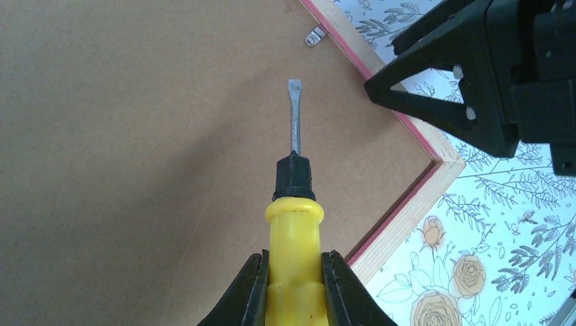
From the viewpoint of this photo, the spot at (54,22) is 15 cm away.
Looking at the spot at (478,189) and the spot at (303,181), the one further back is the spot at (478,189).
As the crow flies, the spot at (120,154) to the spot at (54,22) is 8 cm.
